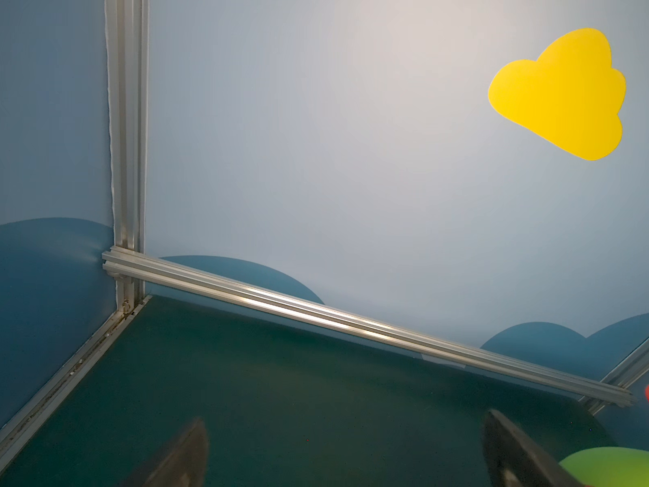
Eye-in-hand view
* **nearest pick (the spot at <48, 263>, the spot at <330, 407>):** spot at <48, 263>
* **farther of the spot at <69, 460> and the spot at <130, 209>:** spot at <130, 209>
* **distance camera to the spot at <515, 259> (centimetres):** 52.4
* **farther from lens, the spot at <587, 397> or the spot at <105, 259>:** spot at <587, 397>
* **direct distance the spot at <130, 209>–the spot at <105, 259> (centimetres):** 8.0
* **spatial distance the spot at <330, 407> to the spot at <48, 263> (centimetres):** 42.9
